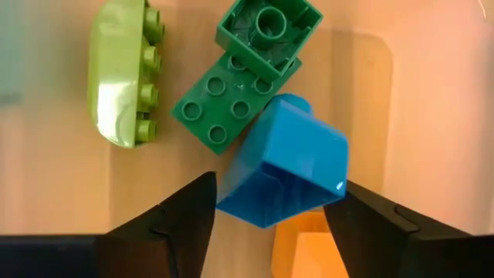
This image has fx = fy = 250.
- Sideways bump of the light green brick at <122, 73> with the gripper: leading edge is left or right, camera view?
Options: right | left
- left
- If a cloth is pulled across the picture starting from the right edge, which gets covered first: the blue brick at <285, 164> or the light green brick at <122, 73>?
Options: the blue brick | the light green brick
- the blue brick
